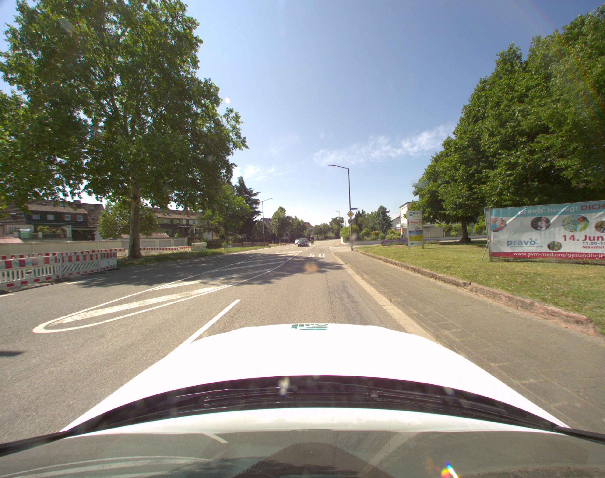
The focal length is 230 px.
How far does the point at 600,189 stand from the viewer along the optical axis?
36.0ft

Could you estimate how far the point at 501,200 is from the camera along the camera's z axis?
12.5 m

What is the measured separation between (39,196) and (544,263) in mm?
25997

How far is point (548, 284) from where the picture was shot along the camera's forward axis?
15.8 feet

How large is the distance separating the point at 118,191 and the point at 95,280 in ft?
26.6

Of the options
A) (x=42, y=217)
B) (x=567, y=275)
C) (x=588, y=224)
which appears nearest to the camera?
(x=567, y=275)

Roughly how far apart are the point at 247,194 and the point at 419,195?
48527mm

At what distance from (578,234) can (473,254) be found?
4375 mm

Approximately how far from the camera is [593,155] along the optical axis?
833cm

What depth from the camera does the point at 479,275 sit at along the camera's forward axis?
595 cm

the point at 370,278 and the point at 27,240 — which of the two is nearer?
the point at 370,278

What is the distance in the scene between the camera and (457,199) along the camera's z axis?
50.5 ft

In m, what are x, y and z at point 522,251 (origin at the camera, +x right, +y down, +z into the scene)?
(7.49, 0.45, 7.86)

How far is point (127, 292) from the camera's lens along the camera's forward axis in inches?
269

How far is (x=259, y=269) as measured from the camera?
1184 cm

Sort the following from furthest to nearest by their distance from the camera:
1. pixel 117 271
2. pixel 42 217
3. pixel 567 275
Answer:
pixel 42 217 → pixel 117 271 → pixel 567 275

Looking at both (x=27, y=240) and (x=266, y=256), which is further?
(x=27, y=240)

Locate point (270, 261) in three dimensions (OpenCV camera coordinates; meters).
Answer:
(-2.56, 1.67, 15.98)

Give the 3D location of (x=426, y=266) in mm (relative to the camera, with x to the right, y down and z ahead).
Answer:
(4278, 1023, 8080)

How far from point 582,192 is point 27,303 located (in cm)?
2200

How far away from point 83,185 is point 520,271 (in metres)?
24.9

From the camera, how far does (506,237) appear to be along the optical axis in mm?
8106

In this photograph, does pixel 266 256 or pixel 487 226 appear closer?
pixel 487 226
